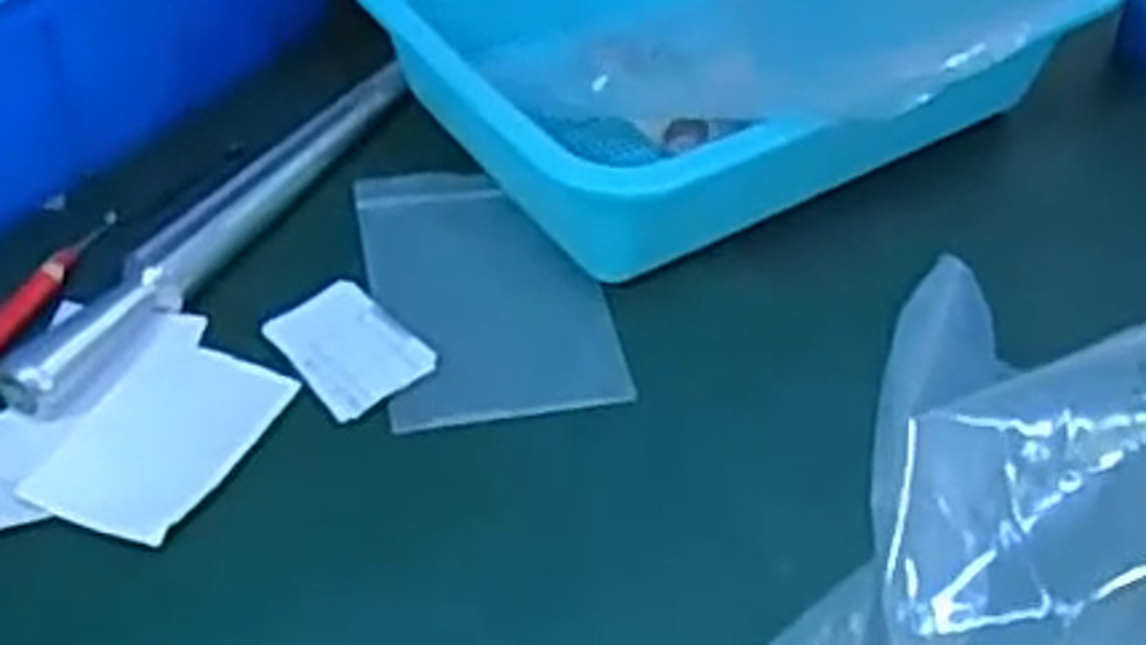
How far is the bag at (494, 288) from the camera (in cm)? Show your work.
Edges: (476, 175), (512, 419)
Actual size ≈ 8.8 cm
Size in the image = sqrt((512 - 476)^2 + (419 - 175)^2) = 247 px
Focal length ≈ 1550 px
Depth = focal length * actual size / size in the image = 1550 * 8.8 / 247 = 55.2 cm
